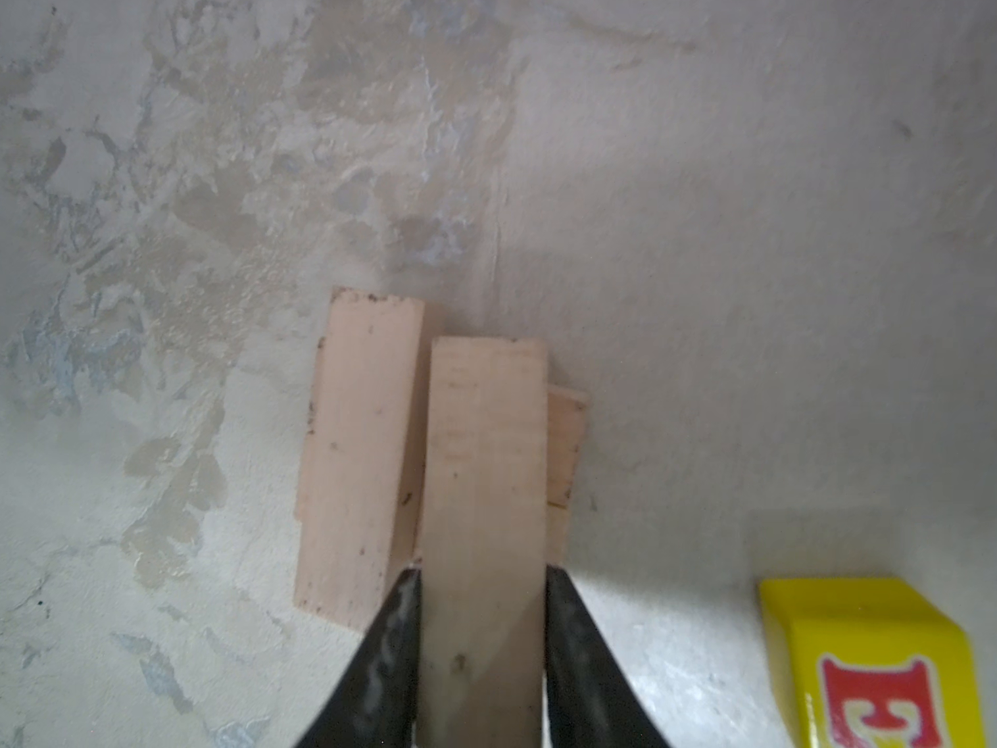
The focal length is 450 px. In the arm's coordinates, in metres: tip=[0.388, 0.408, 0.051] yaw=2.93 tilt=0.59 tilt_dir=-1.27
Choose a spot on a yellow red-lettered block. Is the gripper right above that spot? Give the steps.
Yellow red-lettered block: at (870, 663)
Going straight down, the gripper lands at: (477, 601)
Error right in the image ≈ 0.074 m
Error up in the image ≈ -0.006 m
Image right, in the arm's axes = (cos(yaw), sin(yaw)) = (cos(2.93), sin(2.93)) = (-0.978, 0.210)
Image up, in the arm's axes = (-sin(yaw), cos(yaw)) = (-0.210, -0.978)
Move = error right * image right + error up * image up = 0.074 * (-0.978, 0.210) + (-0.006) * (-0.210, -0.978) = (-0.071, 0.021) m
Goal = tip + move = (0.388, 0.408) + (-0.071, 0.021) = (0.317, 0.429) m
Distance to move = sqrt((-0.071)^2 + 0.021^2) = 0.074 m
Lined up (within 0.02 m)? 0.074 >= 0.02, so no
